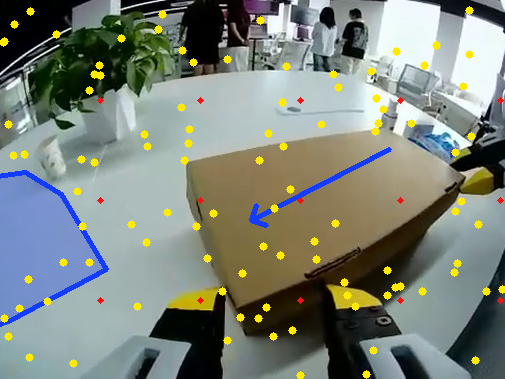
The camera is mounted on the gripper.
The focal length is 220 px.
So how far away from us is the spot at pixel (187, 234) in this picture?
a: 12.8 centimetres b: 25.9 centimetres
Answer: b: 25.9 centimetres
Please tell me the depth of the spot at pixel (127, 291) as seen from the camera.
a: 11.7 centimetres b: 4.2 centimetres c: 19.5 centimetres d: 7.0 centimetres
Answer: c: 19.5 centimetres
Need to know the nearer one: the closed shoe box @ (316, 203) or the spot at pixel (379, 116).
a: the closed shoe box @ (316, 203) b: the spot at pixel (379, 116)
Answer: a: the closed shoe box @ (316, 203)
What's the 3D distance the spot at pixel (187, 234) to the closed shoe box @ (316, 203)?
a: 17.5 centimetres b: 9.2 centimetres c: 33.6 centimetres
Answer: a: 17.5 centimetres
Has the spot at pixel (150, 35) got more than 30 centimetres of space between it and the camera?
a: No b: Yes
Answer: b: Yes
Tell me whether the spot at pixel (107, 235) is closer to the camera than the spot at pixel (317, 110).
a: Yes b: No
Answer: a: Yes
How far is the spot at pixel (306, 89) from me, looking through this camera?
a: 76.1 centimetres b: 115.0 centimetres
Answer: a: 76.1 centimetres
